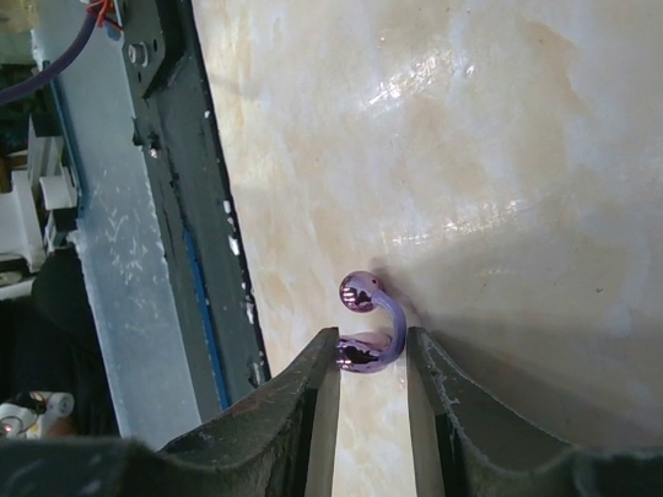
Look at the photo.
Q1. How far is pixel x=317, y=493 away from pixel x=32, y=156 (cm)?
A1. About 84 cm

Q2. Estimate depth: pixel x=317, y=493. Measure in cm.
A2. About 10 cm

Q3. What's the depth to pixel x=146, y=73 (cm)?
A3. About 30 cm

